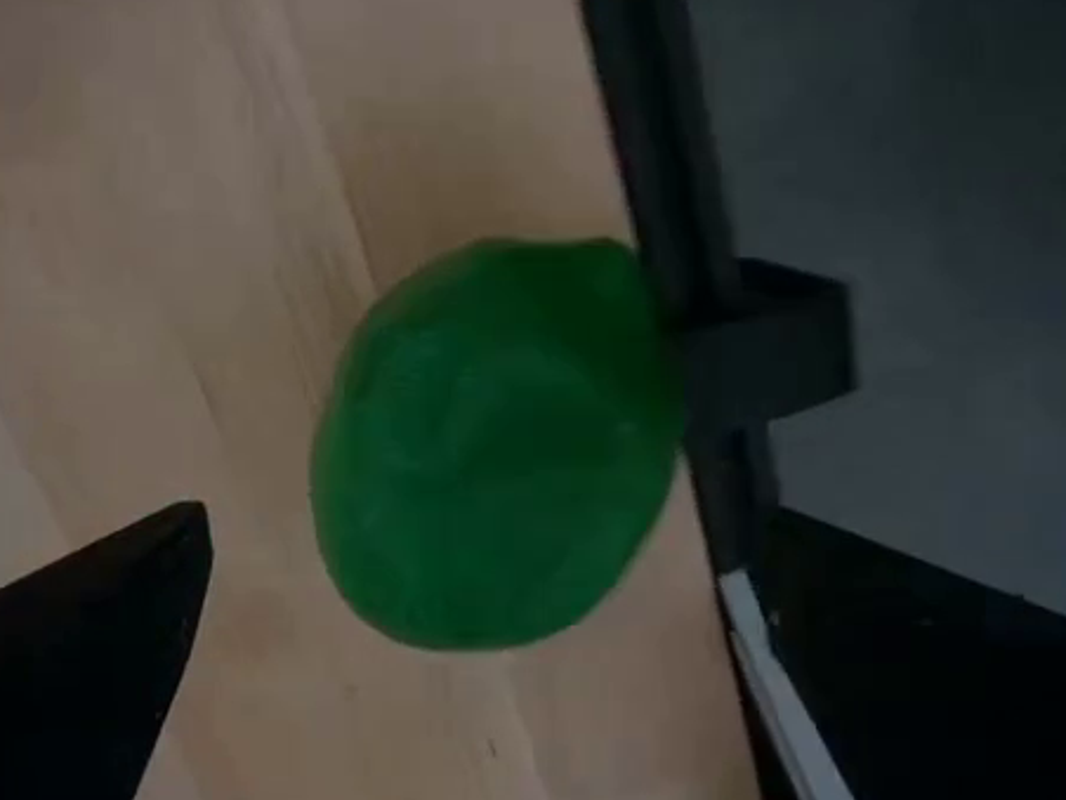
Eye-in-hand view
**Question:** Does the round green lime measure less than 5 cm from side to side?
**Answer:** nope

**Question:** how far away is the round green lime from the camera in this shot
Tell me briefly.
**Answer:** Depth: 12.4 cm.

